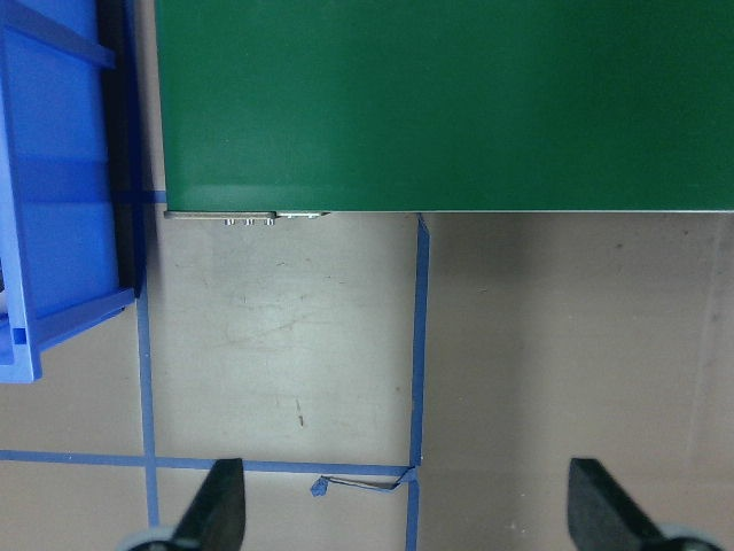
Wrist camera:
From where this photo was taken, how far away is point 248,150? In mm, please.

370 millimetres.

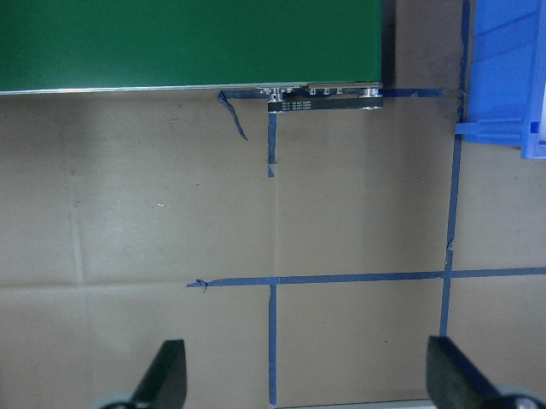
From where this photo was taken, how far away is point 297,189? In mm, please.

510 millimetres.

